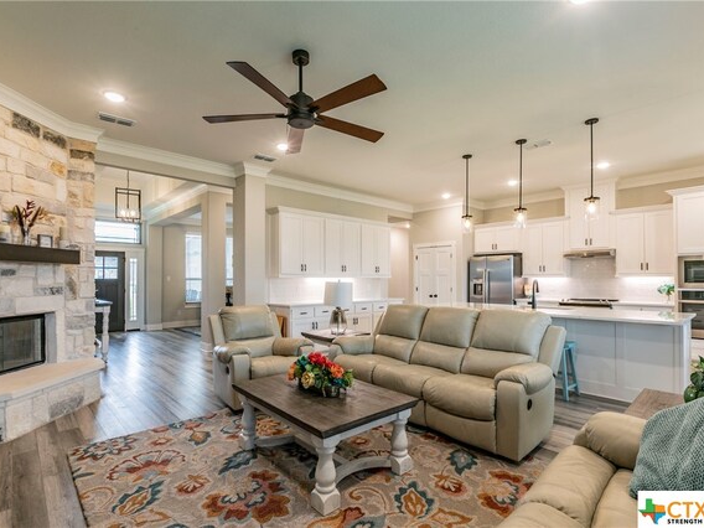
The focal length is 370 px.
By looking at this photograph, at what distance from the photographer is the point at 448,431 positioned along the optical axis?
2.95 m

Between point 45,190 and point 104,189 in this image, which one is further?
point 104,189

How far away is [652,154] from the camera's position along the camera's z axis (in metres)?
4.95

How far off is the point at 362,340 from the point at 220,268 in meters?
3.67

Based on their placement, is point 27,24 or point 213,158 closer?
point 27,24

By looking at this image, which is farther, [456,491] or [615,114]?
[615,114]

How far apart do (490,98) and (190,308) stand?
878 cm

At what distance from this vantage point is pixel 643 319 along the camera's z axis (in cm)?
368

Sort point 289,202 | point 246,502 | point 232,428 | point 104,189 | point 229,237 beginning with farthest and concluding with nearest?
point 229,237 → point 104,189 → point 289,202 → point 232,428 → point 246,502

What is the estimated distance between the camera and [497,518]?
2.07 m

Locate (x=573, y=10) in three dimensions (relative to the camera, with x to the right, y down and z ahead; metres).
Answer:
(1.35, -1.55, 2.28)

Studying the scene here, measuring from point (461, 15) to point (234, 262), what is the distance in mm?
4424

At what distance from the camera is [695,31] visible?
2484 millimetres

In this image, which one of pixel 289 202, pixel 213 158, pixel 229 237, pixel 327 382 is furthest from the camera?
pixel 229 237

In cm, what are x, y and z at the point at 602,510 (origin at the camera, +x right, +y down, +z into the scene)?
(92, 90, 136)

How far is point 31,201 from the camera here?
11.9 ft

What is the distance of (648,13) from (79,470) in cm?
477

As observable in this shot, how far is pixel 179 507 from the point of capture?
219 cm

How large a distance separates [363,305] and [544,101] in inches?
167

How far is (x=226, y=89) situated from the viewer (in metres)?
3.22

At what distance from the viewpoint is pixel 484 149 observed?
15.7 ft

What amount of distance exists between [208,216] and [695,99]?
658 cm

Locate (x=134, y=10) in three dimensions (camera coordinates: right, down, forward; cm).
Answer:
(-135, -157, 230)
